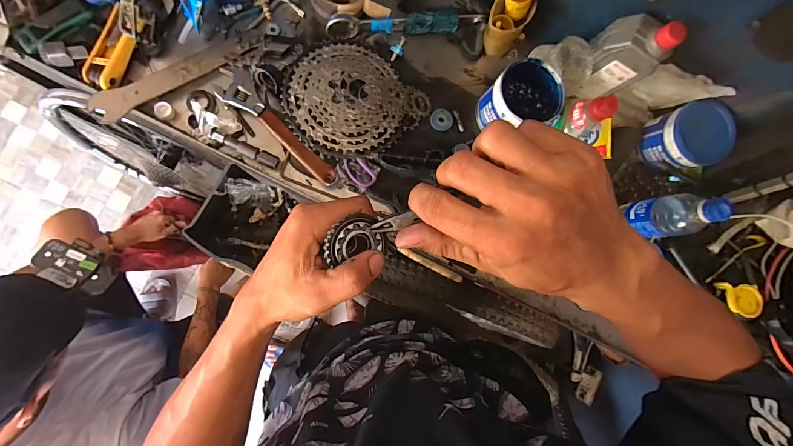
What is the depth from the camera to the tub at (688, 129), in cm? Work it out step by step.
Edges: (643, 133), (737, 133)
Real size across the view ≈ 16.2 cm
Apparent size = 737 − 643 = 94 px
Focal length ≈ 350 px
Distance from the camera = focal length × real size ÷ apparent size = 350 × 16.2 ÷ 94 = 60.3 cm
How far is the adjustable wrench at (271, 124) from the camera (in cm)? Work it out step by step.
Edges: (220, 70), (334, 184)
Real size across the view ≈ 24.9 cm
Apparent size = √((334 − 220)² + (184 − 70)²) = 161 px
Distance from the camera = focal length × real size ÷ apparent size = 350 × 24.9 ÷ 161 = 54.1 cm
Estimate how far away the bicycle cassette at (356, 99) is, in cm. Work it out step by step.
Edges: (281, 102), (431, 103)
Real size across the view ≈ 23.4 cm
Apparent size = √((431 − 281)² + (103 − 102)²) = 150 px
Distance from the camera = focal length × real size ÷ apparent size = 350 × 23.4 ÷ 150 = 54.6 cm
